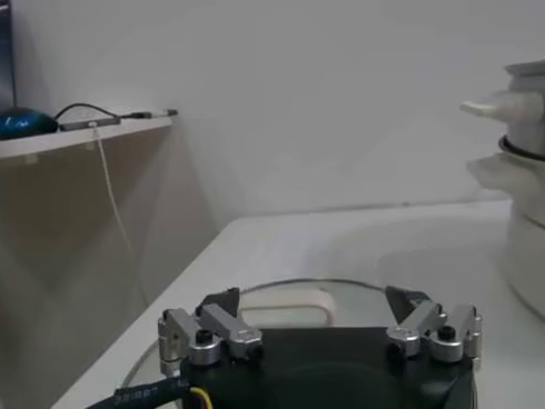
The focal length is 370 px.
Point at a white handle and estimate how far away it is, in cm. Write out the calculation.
Pixel: (497, 172)
Edges: (496, 189), (513, 161)
Size in pixels = sqrt((513 - 496)^2 + (189 - 161)^2) = 33 px
Physical size ≈ 2.8 cm
Depth = focal length * physical size / size in pixels = 370 * 2.8 / 33 = 31.4 cm
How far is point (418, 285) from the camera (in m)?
0.406
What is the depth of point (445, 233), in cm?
52.5
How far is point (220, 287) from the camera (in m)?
0.475
